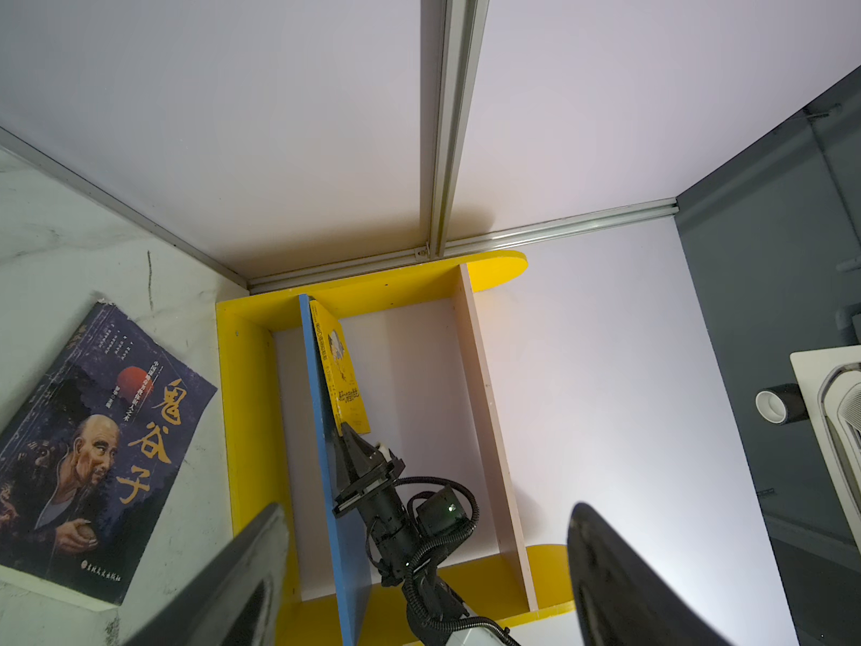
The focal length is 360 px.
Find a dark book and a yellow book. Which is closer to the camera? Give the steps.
Dark book: at (55, 510), depth: about 27.2 cm
Yellow book: at (346, 398), depth: about 60.4 cm
Depths: 27.2 < 60.4
Answer: dark book
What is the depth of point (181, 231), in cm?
53.4
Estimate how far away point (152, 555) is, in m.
0.372
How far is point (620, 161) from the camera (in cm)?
60.2
